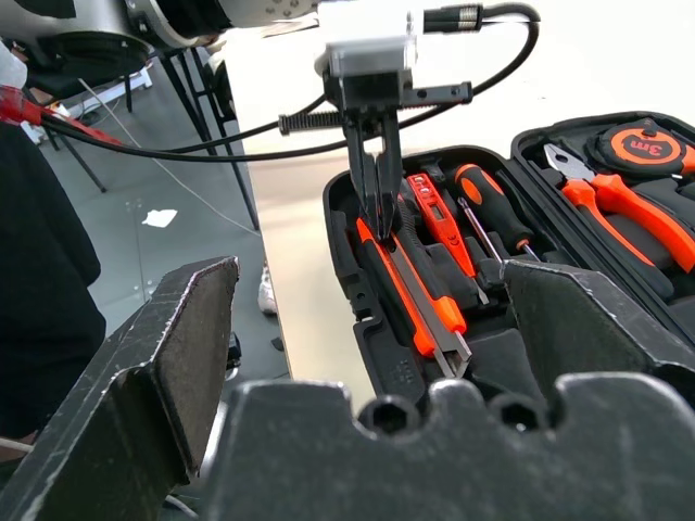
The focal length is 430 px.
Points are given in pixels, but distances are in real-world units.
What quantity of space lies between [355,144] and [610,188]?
17.4cm

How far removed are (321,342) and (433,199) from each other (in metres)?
0.128

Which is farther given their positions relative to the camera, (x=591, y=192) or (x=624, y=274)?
(x=591, y=192)

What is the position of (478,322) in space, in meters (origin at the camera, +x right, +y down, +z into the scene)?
(0.077, 0.037, 0.244)

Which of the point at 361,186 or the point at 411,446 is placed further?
the point at 361,186

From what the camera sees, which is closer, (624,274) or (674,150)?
(624,274)

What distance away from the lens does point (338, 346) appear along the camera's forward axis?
10.06 inches

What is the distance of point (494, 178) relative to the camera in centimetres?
31.7

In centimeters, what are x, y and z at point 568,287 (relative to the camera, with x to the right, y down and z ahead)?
(3.9, 0.5, 7.4)

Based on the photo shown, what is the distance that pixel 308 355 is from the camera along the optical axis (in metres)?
0.254

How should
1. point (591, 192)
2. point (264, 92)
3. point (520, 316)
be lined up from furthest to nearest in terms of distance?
1. point (264, 92)
2. point (591, 192)
3. point (520, 316)

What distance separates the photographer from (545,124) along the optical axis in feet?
1.292

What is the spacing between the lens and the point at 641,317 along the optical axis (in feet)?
0.212

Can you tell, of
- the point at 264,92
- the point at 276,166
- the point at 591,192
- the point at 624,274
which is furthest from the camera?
the point at 264,92

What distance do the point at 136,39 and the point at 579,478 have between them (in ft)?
1.049

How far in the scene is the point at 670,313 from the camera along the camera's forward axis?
0.720 ft

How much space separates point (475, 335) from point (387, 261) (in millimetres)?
67

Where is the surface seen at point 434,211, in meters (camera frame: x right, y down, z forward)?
(0.063, -0.032, 0.295)

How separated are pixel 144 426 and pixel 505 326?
212 mm

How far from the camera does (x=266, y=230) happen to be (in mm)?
333

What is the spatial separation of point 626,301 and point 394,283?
0.601 feet

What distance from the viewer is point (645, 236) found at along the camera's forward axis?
0.861 ft

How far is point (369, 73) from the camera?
0.209 metres
